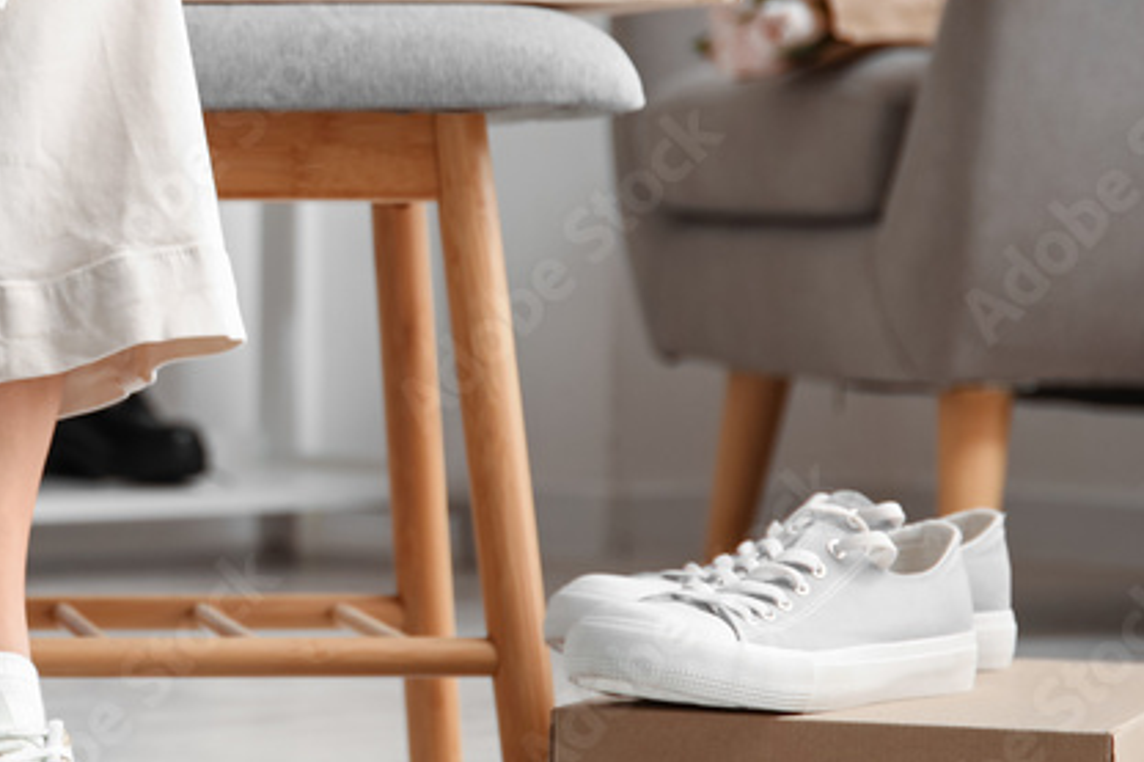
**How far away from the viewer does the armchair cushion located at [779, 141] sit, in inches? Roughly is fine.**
171 in

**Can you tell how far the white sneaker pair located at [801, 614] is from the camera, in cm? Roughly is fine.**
243 cm

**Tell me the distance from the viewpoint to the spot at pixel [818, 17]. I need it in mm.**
4335 mm

